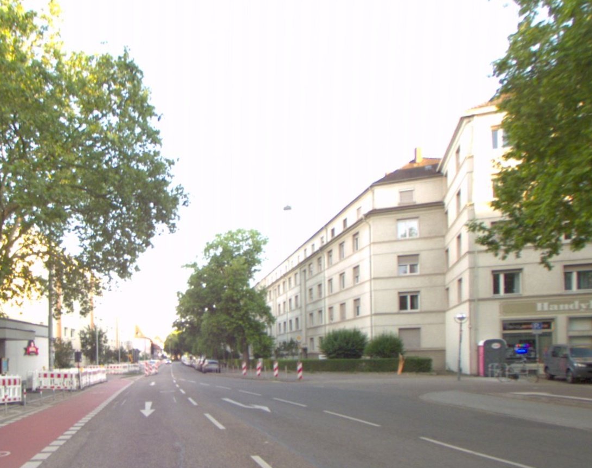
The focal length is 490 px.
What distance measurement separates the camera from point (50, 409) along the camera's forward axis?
15.3m

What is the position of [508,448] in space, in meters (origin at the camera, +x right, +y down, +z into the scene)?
(3.69, 3.87, 9.74)

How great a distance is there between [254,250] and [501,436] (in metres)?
49.3

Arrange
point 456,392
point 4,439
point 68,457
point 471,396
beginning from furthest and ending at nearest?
1. point 456,392
2. point 471,396
3. point 4,439
4. point 68,457

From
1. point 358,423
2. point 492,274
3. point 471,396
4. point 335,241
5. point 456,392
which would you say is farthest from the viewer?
point 335,241

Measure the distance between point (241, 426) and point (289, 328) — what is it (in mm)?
63323

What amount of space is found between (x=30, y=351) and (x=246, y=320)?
29.2m

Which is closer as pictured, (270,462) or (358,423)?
(270,462)

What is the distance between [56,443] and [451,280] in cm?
3842

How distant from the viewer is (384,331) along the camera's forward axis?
44.7m

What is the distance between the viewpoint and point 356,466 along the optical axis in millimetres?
7387

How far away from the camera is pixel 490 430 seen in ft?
39.5

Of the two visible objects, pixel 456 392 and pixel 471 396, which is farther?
pixel 456 392

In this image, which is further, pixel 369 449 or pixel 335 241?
pixel 335 241

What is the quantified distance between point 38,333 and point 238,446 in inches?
1159

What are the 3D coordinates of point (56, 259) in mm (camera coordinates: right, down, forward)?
(-13496, 939, 26387)

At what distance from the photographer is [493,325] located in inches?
1392

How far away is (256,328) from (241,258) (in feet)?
27.4

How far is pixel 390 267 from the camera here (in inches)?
1807

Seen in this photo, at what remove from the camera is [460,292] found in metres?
39.8

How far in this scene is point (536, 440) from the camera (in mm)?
11032

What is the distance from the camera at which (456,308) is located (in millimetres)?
40846

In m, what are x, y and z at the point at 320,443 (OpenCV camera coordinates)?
(0.49, 3.82, 9.13)
